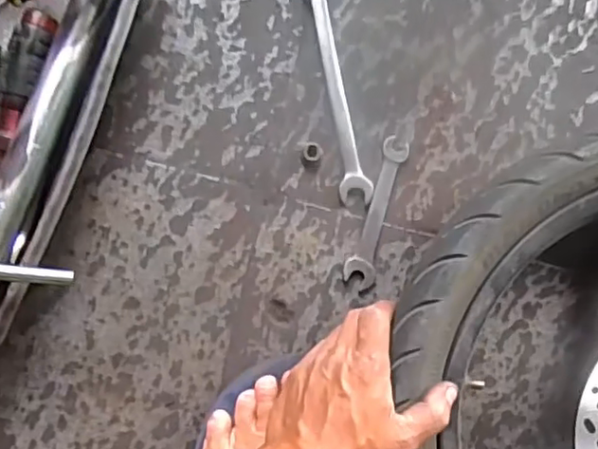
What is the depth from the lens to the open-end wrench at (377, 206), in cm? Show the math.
Opposite edges: (399, 138), (358, 291)
Actual span across the line of sight ~ 12.9 cm
Span in pixels = sqrt((399 - 358)**2 + (291 - 138)**2) = 158 px
Focal length ~ 610 px
Distance = focal length * actual span / span in pixels = 610 * 12.9 / 158 = 49.8 cm
